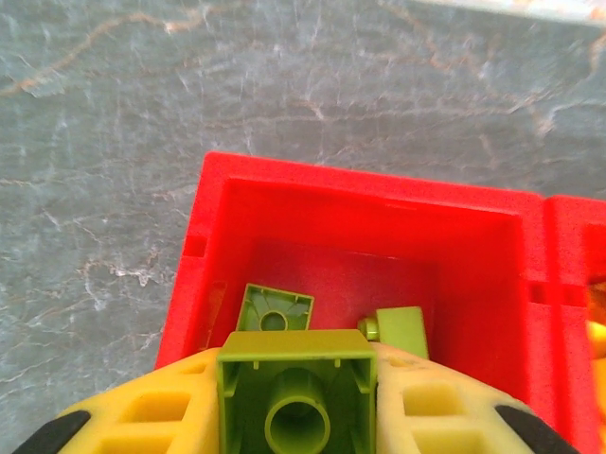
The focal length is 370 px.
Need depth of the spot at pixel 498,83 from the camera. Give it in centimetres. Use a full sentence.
The depth of the spot at pixel 498,83 is 23.4 cm.
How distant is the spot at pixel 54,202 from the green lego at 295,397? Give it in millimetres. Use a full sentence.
A straight line from the green lego at 295,397 to the spot at pixel 54,202 would be 199 mm long.
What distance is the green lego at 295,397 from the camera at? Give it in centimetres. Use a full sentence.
The green lego at 295,397 has a depth from the camera of 7.2 cm.
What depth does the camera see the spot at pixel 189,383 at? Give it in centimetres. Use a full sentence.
In camera coordinates, the spot at pixel 189,383 has a depth of 7.2 cm.
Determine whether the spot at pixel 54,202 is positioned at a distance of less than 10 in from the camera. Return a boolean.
True
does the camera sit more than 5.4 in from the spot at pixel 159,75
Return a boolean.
True
